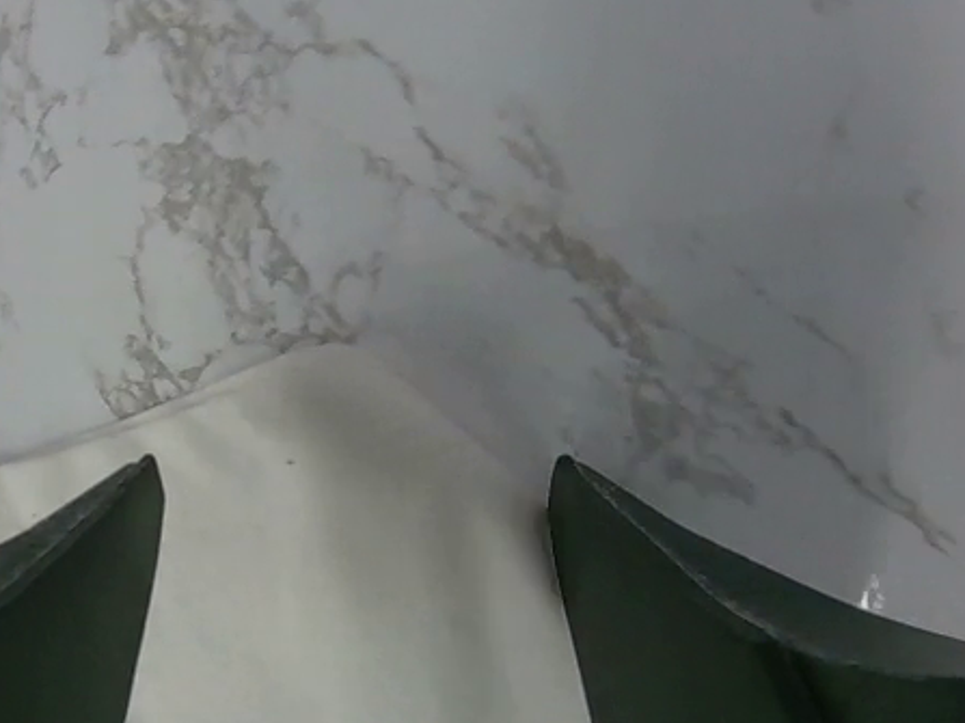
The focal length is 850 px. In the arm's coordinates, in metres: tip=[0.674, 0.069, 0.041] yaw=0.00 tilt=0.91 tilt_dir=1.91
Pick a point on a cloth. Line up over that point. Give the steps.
Cloth: pixel (357, 711)
Going straight down, the gripper lands at: (398, 470)
Error right in the image ≈ -0.010 m
Error up in the image ≈ -0.051 m
Image right, in the arm's axes = (cos(yaw), sin(yaw)) = (cos(0.00), sin(0.00)) = (1.000, 0.000)
Image up, in the arm's axes = (-sin(yaw), cos(yaw)) = (0.000, 1.000)
Move = error right × image right + error up × image up = -0.010 × (1.000, 0.000) + (-0.051) × (0.000, 1.000) = (-0.010, -0.051) m
Goal = tip + move = (0.674, 0.069) + (-0.010, -0.051) = (0.664, 0.018) m
Distance to move = √((-0.010)² + (-0.051)²) = 0.052 m
Lined up before the move (within 0.02 m)? 0.052 ≥ 0.02, so no
